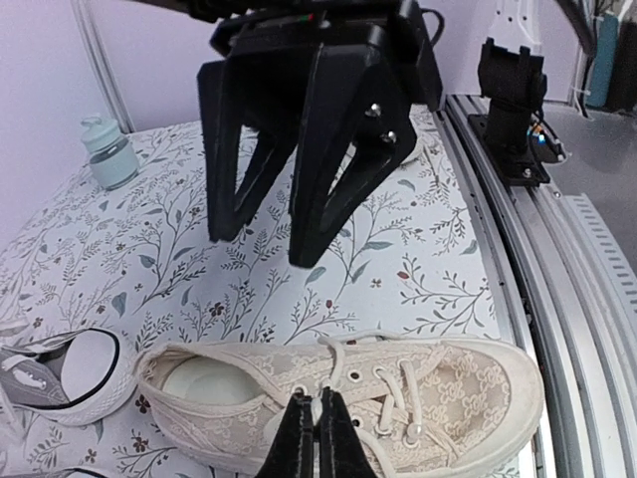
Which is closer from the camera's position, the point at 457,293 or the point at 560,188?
the point at 457,293

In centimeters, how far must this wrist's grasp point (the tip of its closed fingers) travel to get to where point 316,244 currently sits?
5.9

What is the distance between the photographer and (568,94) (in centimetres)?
53.2

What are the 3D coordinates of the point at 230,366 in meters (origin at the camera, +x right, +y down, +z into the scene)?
(-0.052, 0.080, 0.191)

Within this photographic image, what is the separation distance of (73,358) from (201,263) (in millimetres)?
162

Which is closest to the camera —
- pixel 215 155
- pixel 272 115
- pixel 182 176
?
pixel 215 155

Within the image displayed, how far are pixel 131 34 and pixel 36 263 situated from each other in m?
0.508

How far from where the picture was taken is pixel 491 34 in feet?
1.064

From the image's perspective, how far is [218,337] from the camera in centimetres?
26.7

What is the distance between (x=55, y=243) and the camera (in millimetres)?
404

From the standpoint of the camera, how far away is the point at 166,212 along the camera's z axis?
0.414 metres

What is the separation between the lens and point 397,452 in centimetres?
14.5

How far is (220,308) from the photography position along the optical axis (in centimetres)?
28.9

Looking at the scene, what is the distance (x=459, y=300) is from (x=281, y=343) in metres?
0.150

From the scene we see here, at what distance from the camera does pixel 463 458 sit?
0.136m

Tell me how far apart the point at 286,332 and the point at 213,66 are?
0.202m

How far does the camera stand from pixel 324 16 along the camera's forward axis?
0.114m

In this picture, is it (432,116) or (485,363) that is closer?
(485,363)

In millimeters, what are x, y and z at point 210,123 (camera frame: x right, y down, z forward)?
(-45, -48, 137)

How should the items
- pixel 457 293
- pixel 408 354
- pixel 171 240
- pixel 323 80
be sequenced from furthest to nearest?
pixel 171 240 → pixel 457 293 → pixel 408 354 → pixel 323 80

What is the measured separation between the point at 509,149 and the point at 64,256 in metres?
0.623

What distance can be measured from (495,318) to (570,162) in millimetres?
315

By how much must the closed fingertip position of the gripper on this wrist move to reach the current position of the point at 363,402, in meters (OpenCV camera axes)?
(0.025, 0.036, 0.068)

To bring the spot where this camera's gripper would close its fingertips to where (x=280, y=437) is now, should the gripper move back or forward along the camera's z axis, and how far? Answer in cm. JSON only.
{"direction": "back", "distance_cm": 2.5}

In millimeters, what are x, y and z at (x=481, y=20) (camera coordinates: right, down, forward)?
(309, -399, 496)

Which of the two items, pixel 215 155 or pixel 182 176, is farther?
pixel 182 176

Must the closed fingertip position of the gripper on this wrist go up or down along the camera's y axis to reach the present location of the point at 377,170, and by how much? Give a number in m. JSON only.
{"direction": "up", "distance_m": 0.079}
